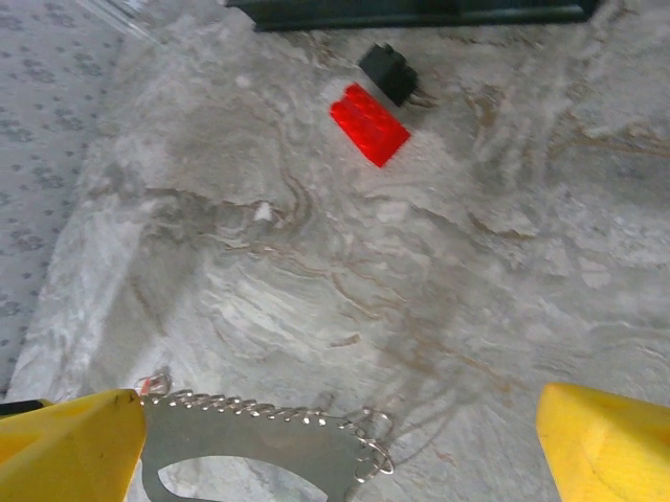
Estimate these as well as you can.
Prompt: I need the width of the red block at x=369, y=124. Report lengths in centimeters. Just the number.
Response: 3.1

